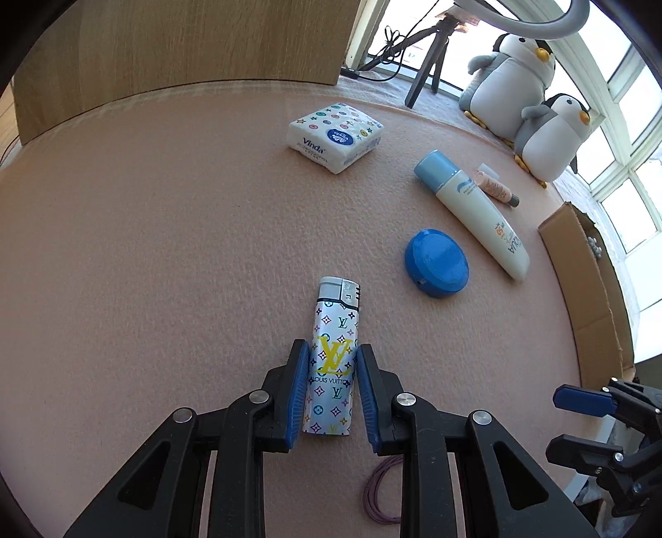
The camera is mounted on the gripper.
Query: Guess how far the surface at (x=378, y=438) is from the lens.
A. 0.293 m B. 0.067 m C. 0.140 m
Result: B.
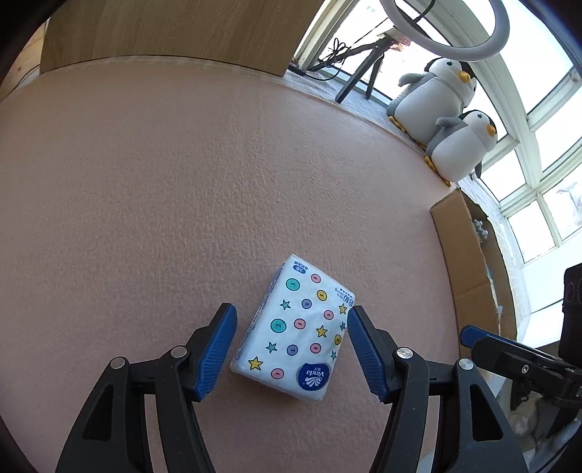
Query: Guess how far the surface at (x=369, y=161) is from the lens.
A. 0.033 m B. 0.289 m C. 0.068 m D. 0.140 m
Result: B.
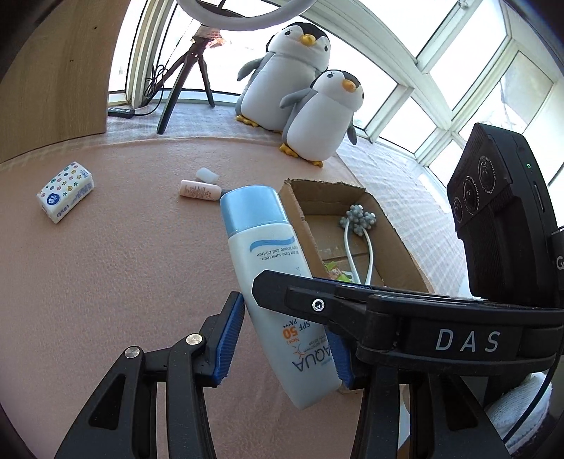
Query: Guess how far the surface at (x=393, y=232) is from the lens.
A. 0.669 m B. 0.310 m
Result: B.
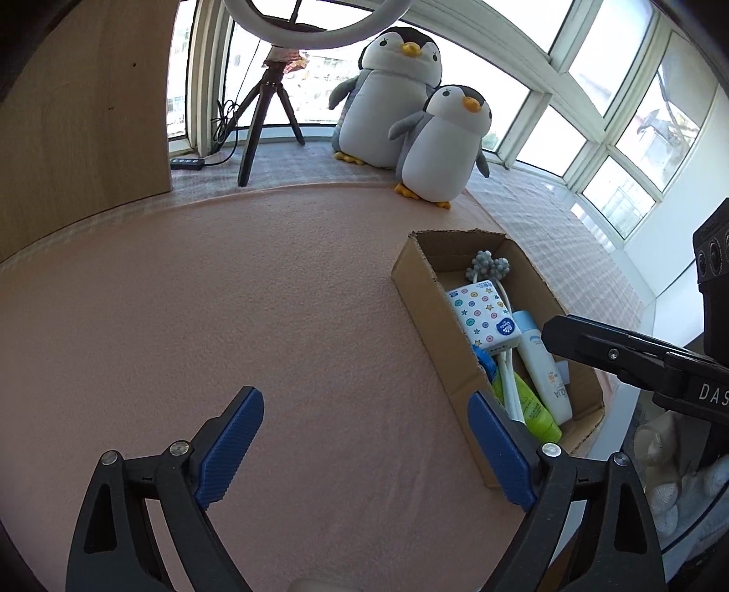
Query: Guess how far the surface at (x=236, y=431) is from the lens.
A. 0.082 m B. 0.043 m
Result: A.
